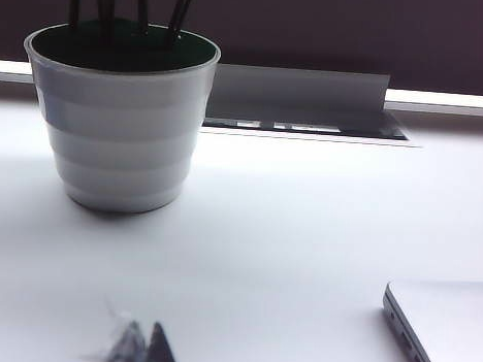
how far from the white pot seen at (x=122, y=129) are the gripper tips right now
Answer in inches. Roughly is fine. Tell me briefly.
The gap is 10 in.
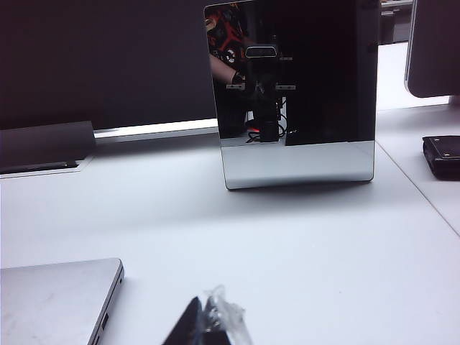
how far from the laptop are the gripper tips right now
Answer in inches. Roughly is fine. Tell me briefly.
The gap is 10 in.
